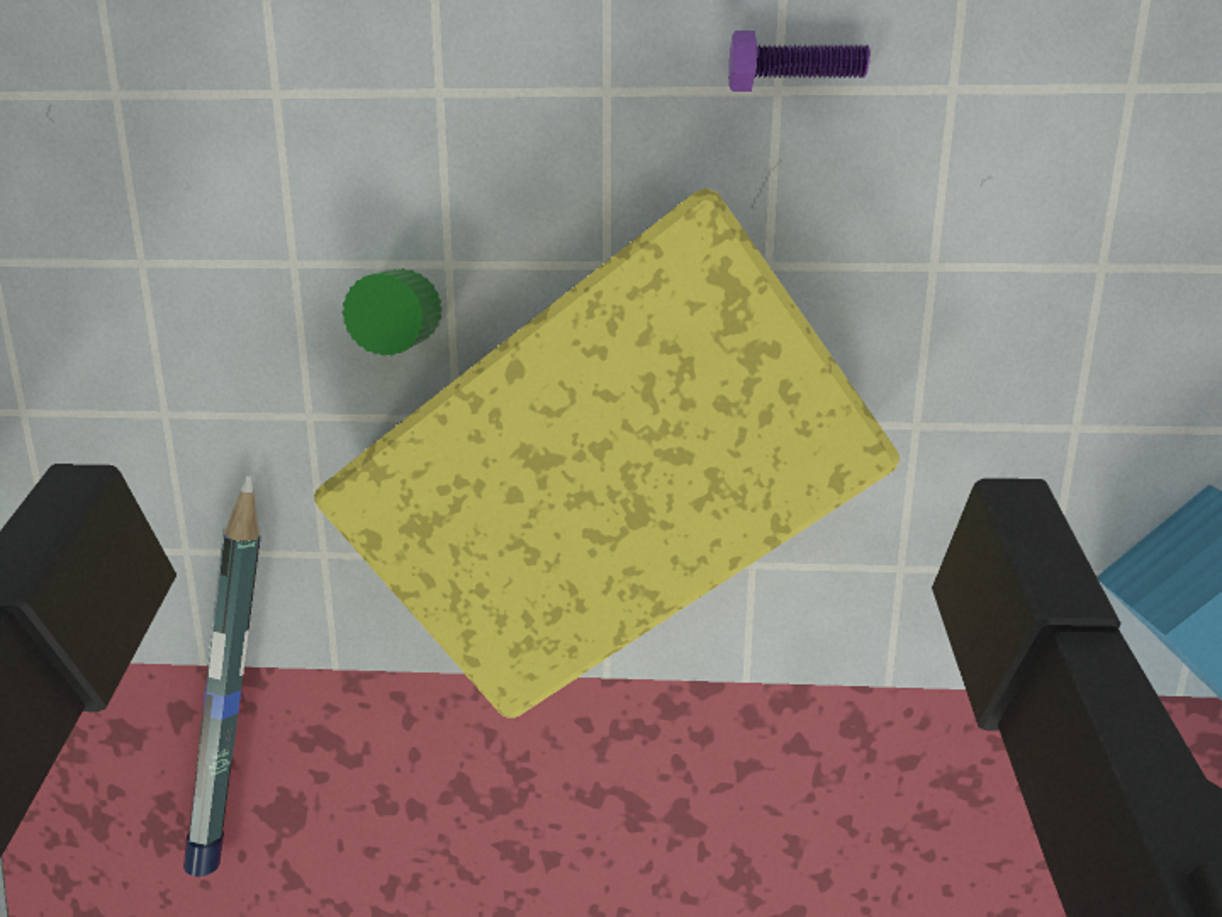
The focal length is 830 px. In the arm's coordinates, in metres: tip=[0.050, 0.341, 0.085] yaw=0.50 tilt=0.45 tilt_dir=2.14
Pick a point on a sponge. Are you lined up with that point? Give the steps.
Sponge: pixel (610, 461)
Going straight down, the gripper lands at: (584, 426)
Error right in the image ≈ 0.006 m
Error up in the image ≈ -0.006 m
Image right, in the arm's axes = (cos(yaw), sin(yaw)) = (cos(0.50), sin(0.50)) = (0.878, 0.479)
Image up, in the arm's axes = (-sin(yaw), cos(yaw)) = (-0.479, 0.878)
Move = error right · image right + error up · image up = 0.006 · (0.878, 0.479) + (-0.006) · (-0.479, 0.878) = (0.008, -0.002) m
Goal = tip + move = (0.050, 0.341) + (0.008, -0.002) = (0.058, 0.339) m
Length of the move = √(0.008² + (-0.002)²) = 0.008 m
Lined up (within 0.02 m)? 0.008 < 0.02, so yes
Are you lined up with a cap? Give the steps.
Cap: pixel (391, 311)
Going straight down, the gripper lands at: (584, 426)
Error right in the image ≈ -0.040 m
Error up in the image ≈ 0.020 m
Image right, in the arm's axes = (cos(yaw), sin(yaw)) = (cos(0.50), sin(0.50)) = (0.878, 0.479)
Image up, in the arm's axes = (-sin(yaw), cos(yaw)) = (-0.479, 0.878)
Move = error right · image right + error up · image up = -0.040 · (0.878, 0.479) + 0.020 · (-0.479, 0.878) = (-0.045, -0.002) m
Goal = tip + move = (0.050, 0.341) + (-0.045, -0.002) = (0.005, 0.339) m
Length of the move = √((-0.045)² + (-0.002)²) = 0.045 m
Lined up (within 0.02 m)? 0.045 ≥ 0.02, so no
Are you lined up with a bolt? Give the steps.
Bolt: pixel (791, 61)
Going straight down, the gripper lands at: (584, 426)
Error right in the image ≈ 0.038 m
Error up in the image ≈ 0.067 m
Image right, in the arm's axes = (cos(yaw), sin(yaw)) = (cos(0.50), sin(0.50)) = (0.878, 0.479)
Image up, in the arm's axes = (-sin(yaw), cos(yaw)) = (-0.479, 0.878)
Move = error right · image right + error up · image up = 0.038 · (0.878, 0.479) + 0.067 · (-0.479, 0.878) = (0.001, 0.077) m
Goal = tip + move = (0.050, 0.341) + (0.001, 0.077) = (0.051, 0.418) m
Length of the move = √(0.001² + 0.077²) = 0.077 m
Lined up (within 0.02 m)? 0.077 ≥ 0.02, so no
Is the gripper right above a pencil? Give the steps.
Pencil: pixel (223, 685)
Going straight down, the gripper lands at: (584, 426)
Error right in the image ≈ -0.090 m
Error up in the image ≈ -0.073 m
Image right, in the arm's axes = (cos(yaw), sin(yaw)) = (cos(0.50), sin(0.50)) = (0.878, 0.479)
Image up, in the arm's axes = (-sin(yaw), cos(yaw)) = (-0.479, 0.878)
Move = error right · image right + error up · image up = -0.090 · (0.878, 0.479) + (-0.073) · (-0.479, 0.878) = (-0.044, -0.107) m
Goal = tip + move = (0.050, 0.341) + (-0.044, -0.107) = (0.006, 0.234) m
Length of the move = √((-0.044)² + (-0.107)²) = 0.116 m
Lined up (within 0.02 m)? 0.116 ≥ 0.02, so no
